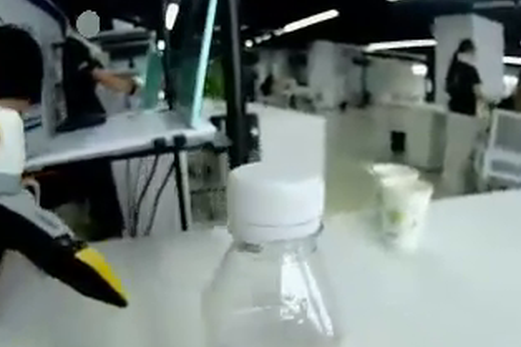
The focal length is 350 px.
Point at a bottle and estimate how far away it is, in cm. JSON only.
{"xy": [271, 321], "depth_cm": 11.9}
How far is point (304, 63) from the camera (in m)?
4.54
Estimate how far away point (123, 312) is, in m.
0.33
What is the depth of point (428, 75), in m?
4.02
